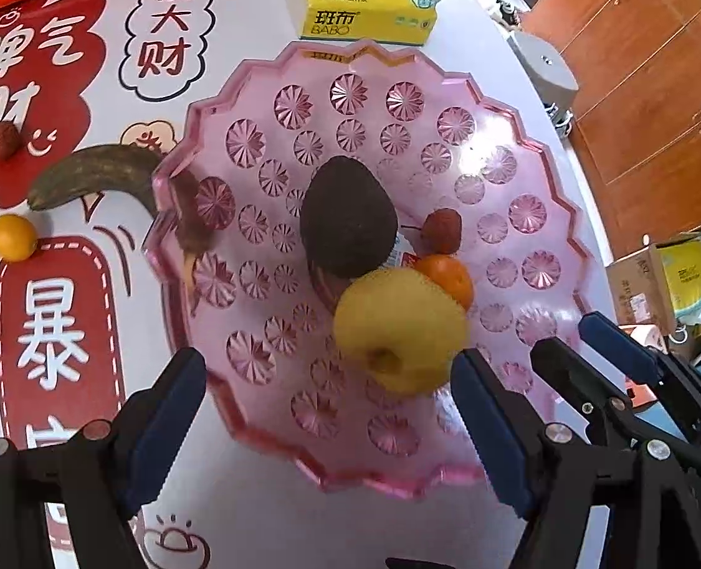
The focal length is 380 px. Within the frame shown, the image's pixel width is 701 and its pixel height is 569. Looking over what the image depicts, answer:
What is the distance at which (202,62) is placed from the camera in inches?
10.32

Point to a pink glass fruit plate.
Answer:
(524, 179)

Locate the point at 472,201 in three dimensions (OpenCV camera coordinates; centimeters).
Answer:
(9.3, -6.1, 27.4)

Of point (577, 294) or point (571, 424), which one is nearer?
point (577, 294)

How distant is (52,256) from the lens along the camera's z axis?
0.636 feet

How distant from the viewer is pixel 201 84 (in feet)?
0.842

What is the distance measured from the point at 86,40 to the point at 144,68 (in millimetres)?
83

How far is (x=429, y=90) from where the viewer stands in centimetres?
25.0

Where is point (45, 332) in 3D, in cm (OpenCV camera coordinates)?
(-18.8, 3.5, 18.2)

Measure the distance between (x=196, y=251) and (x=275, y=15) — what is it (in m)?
0.273

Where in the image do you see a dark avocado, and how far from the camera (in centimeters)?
(346, 217), 20.2 centimeters

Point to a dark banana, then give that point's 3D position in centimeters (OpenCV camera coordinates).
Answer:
(95, 175), at (-15.7, -6.5, 19.2)

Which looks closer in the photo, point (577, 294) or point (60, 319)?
point (60, 319)

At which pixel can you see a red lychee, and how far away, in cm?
[442,231], 24.8 cm

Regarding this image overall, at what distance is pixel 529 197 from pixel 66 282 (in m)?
0.325

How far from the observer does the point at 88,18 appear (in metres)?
0.239

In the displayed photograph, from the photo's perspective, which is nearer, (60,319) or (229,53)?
(60,319)

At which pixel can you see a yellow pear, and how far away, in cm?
(400, 330), 17.7 cm

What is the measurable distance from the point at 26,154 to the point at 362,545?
36.7 centimetres

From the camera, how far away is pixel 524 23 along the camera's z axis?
159.8cm

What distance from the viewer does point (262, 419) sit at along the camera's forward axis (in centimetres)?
15.3

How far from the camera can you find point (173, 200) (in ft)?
0.536
